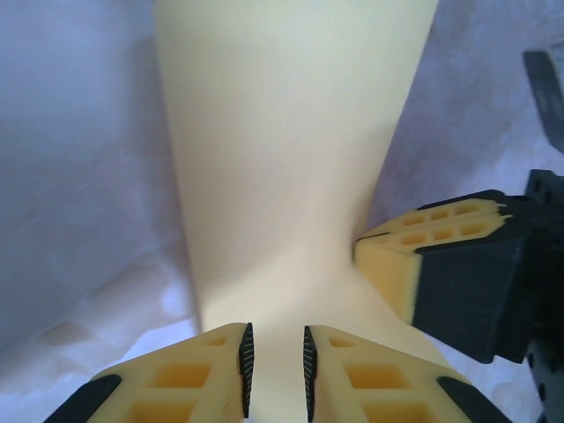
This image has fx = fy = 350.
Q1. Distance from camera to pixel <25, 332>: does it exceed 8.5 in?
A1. no

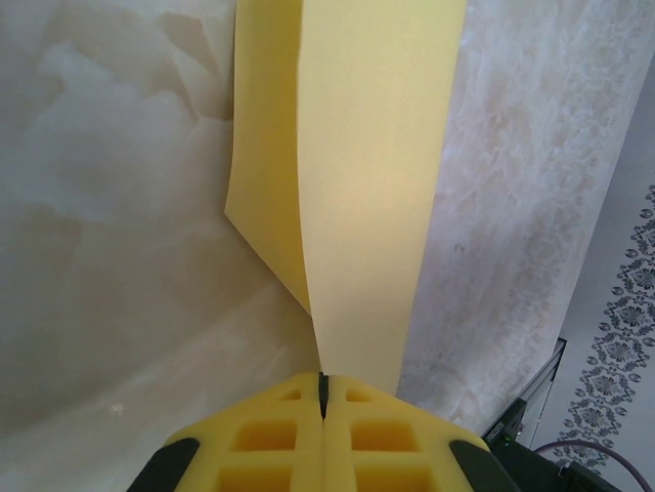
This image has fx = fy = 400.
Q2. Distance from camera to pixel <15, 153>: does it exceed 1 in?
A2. yes

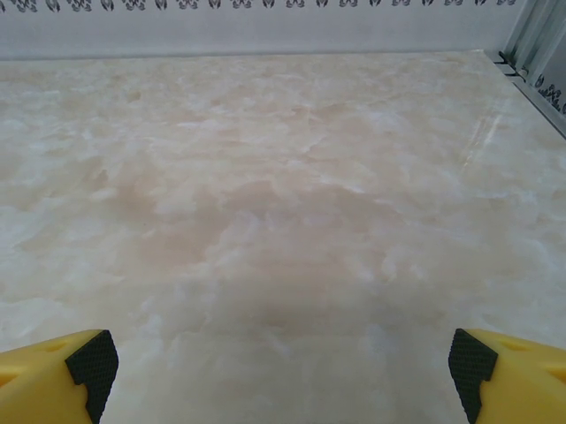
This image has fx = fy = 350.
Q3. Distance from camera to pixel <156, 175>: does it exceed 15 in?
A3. no

